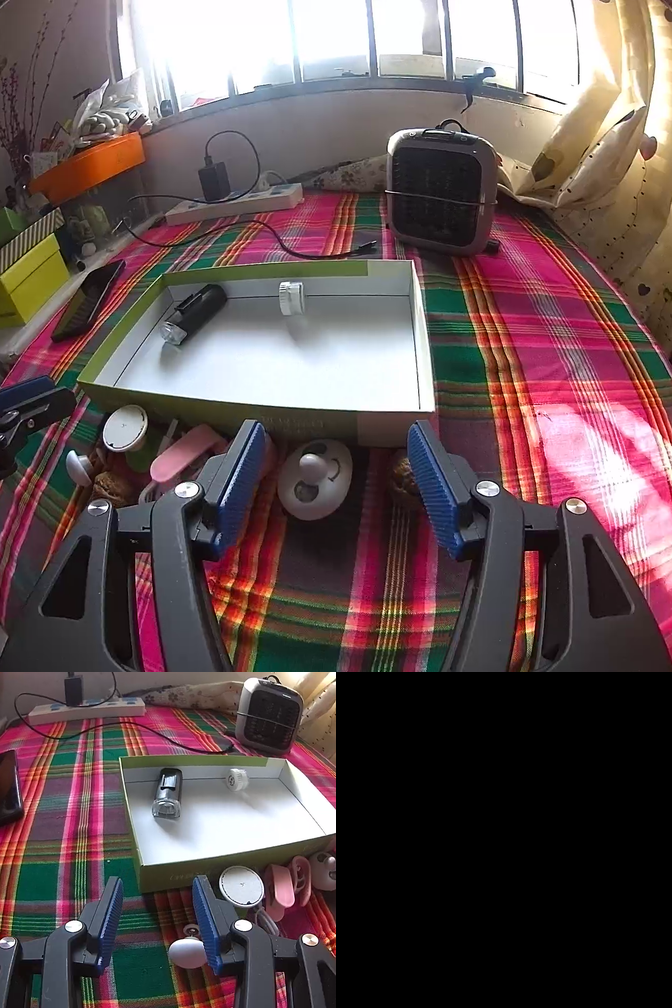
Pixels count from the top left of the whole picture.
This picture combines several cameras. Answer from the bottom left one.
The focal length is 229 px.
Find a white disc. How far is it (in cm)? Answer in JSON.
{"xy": [241, 887], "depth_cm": 14.2}
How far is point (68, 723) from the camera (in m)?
0.411
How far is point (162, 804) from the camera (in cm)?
21.3
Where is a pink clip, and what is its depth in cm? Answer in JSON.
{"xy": [282, 887], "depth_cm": 15.2}
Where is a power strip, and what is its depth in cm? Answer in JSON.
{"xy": [87, 710], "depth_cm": 41.8}
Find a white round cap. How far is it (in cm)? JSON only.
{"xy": [237, 779], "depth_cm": 25.5}
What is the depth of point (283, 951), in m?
0.064
